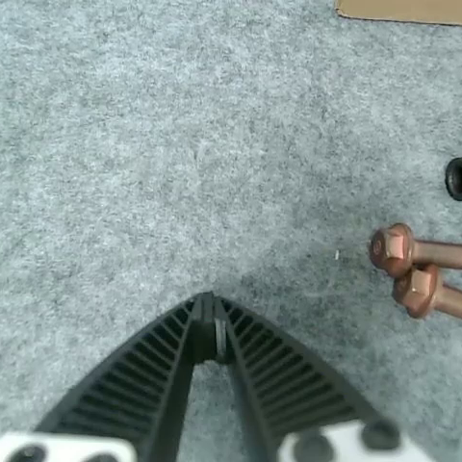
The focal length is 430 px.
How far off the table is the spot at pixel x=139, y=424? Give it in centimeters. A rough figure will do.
about 7 centimeters
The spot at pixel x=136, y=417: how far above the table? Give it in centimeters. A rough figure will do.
about 7 centimeters
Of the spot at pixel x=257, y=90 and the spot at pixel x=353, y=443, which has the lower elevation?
the spot at pixel x=257, y=90
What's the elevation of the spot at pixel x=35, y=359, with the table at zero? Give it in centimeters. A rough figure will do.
about 0 centimeters
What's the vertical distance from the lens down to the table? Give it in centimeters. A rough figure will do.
about 16 centimeters
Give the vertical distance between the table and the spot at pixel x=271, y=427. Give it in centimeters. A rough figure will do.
about 8 centimeters
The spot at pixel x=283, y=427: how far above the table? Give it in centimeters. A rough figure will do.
about 8 centimeters
